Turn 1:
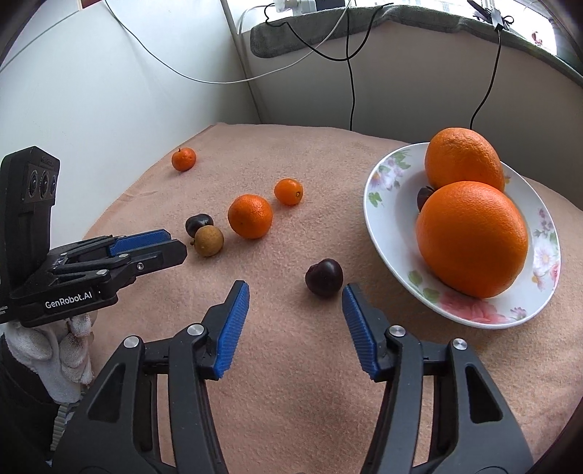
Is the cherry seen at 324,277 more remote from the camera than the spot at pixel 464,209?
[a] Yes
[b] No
[a]
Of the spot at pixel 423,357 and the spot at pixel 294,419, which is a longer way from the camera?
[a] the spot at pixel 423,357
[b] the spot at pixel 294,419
[b]
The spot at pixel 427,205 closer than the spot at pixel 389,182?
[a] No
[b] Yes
[b]
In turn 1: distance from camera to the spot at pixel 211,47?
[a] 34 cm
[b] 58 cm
[a]
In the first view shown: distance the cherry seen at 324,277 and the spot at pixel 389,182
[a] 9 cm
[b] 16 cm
[a]
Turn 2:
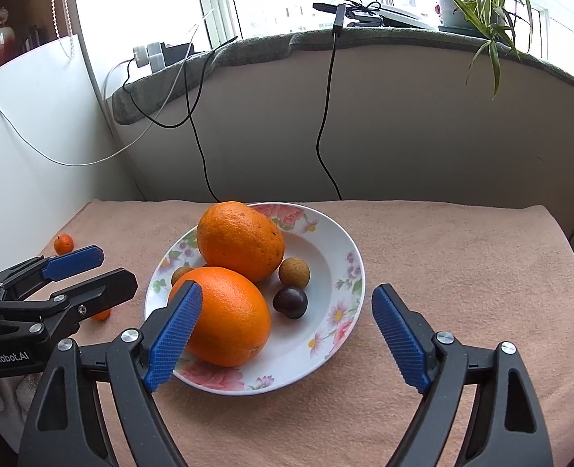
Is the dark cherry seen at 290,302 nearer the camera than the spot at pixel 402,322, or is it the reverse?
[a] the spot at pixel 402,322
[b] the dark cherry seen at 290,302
[a]
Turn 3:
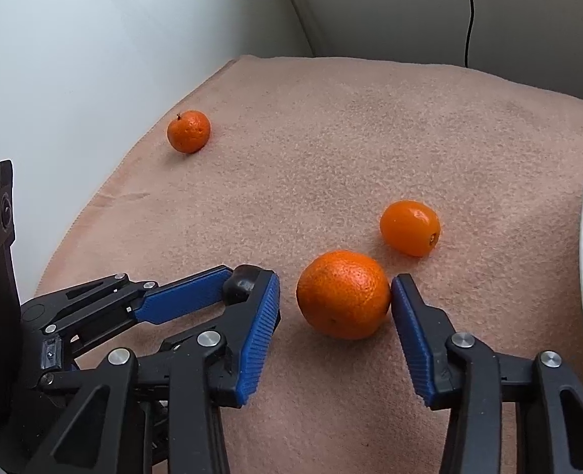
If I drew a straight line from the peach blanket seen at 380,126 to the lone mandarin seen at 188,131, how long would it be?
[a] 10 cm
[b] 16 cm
[b]
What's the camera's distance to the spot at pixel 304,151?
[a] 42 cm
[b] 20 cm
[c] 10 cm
[b]
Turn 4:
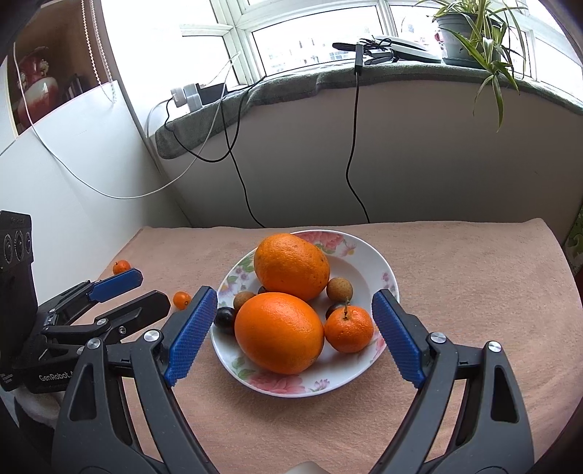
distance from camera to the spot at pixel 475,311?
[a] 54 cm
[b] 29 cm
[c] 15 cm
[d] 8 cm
[c]
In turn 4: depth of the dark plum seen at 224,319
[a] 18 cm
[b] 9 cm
[a]
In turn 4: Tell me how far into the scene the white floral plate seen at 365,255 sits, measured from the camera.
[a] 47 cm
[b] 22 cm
[b]
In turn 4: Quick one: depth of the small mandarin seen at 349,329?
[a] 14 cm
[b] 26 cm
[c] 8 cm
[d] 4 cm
[a]
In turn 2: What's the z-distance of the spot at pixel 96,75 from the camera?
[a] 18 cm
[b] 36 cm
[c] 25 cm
[b]
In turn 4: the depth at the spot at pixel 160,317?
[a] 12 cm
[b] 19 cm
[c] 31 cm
[a]
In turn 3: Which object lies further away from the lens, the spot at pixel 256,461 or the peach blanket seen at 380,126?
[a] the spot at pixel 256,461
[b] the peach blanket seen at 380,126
[b]
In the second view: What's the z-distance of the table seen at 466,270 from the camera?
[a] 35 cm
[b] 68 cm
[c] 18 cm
[c]
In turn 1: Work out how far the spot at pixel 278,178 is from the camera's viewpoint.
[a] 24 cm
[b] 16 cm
[a]
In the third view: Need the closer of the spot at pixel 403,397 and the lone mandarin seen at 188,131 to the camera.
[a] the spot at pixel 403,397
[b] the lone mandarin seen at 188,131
[a]
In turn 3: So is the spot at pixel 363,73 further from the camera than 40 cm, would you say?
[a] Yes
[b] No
[b]
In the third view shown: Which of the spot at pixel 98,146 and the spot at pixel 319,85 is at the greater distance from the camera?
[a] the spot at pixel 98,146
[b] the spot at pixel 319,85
[a]
